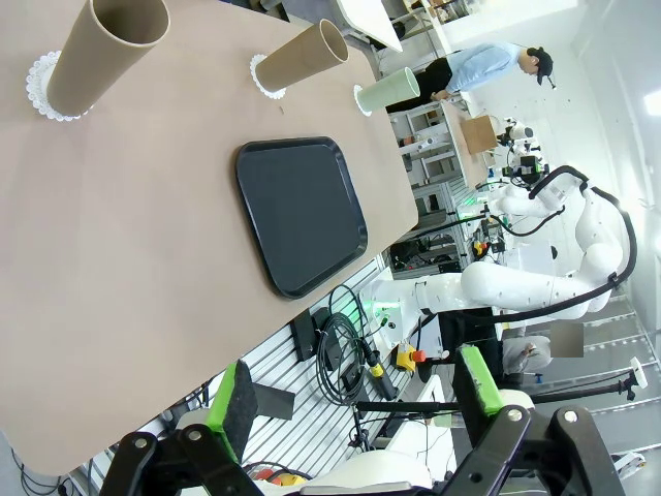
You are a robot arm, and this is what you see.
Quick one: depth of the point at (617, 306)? 4.033 meters
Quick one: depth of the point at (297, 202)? 0.663 meters
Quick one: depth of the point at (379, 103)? 1.005 meters
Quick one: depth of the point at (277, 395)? 0.717 meters
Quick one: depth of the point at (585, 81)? 3.650 meters
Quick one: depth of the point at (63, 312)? 0.309 meters
